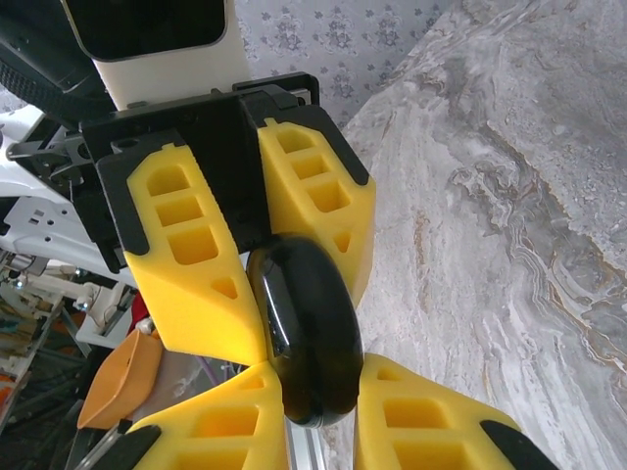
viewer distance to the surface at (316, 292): 8.3 centimeters
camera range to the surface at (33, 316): 319.7 centimeters
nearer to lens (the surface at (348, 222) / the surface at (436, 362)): the surface at (348, 222)
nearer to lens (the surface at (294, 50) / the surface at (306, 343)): the surface at (306, 343)
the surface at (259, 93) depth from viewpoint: 13.8 centimeters
